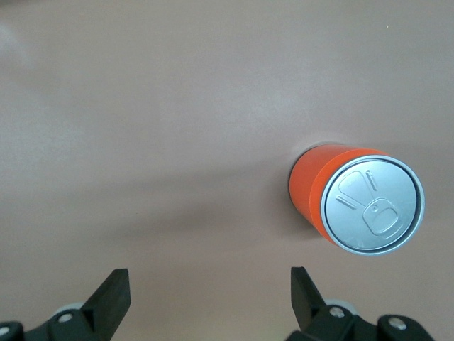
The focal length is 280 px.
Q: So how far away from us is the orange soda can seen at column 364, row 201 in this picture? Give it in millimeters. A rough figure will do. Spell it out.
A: Four hundred thirty-two millimetres.
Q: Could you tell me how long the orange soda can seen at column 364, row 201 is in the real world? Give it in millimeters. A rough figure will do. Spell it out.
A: Two hundred forty-eight millimetres.
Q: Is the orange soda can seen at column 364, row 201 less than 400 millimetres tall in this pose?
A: Yes.
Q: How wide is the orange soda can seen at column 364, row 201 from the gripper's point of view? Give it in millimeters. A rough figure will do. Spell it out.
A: One hundred sixty-four millimetres.
